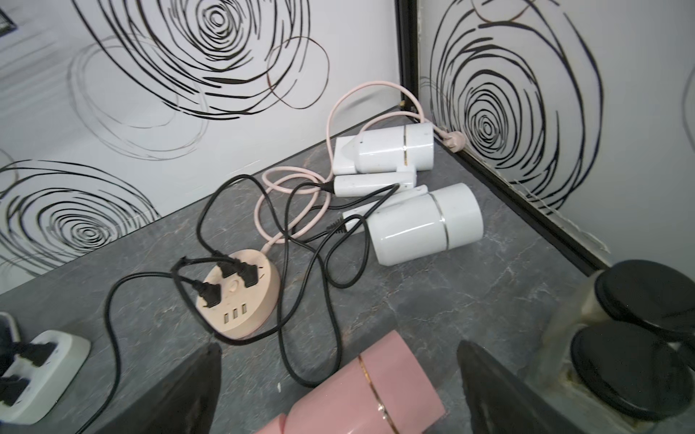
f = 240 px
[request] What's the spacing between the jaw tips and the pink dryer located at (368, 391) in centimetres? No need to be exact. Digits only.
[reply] 12
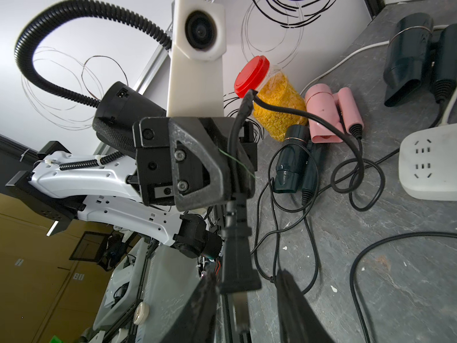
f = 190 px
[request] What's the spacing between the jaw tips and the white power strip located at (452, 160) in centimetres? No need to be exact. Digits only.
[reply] 31
